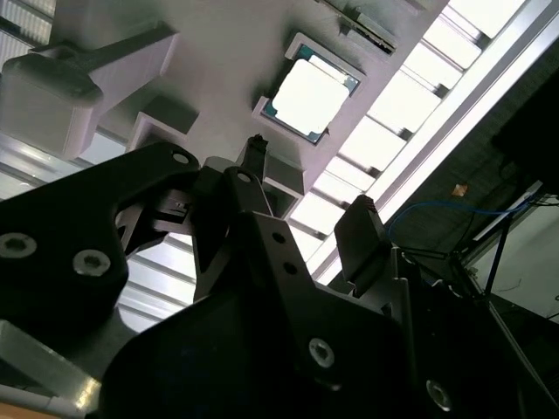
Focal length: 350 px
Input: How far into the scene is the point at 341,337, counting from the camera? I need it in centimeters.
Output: Approx. 7 cm.
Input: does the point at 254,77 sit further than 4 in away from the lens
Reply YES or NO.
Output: YES.
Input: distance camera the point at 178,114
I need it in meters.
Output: Approx. 0.25 m.
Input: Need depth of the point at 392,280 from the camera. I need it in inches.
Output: Approx. 4 in.
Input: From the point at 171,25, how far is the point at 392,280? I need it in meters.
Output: Approx. 0.21 m.
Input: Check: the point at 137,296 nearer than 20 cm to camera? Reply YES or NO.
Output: NO.
